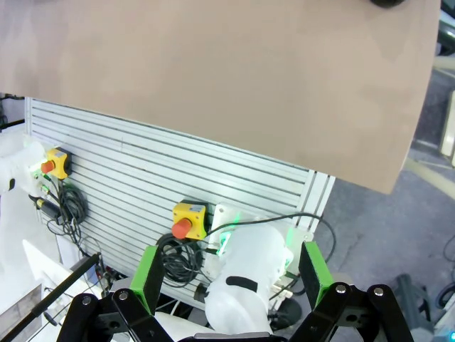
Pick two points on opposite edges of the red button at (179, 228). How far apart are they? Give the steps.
True size ≈ 4.9 cm
Edge pixels: (175, 236), (187, 218)
Size in the image = √((187 - 175)² + (236 - 218)²) = 22 px
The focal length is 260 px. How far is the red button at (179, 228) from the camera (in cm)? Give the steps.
Distance = focal length · true size / size in the image = 260 · 4.9 / 22 = 57.9 cm
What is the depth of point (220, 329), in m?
0.39
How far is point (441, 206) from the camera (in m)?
1.11
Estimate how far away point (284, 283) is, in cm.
61.9
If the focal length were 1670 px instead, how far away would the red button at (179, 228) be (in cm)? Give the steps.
Distance = focal length · true size / size in the image = 1670 · 4.9 / 22 = 372.0 cm
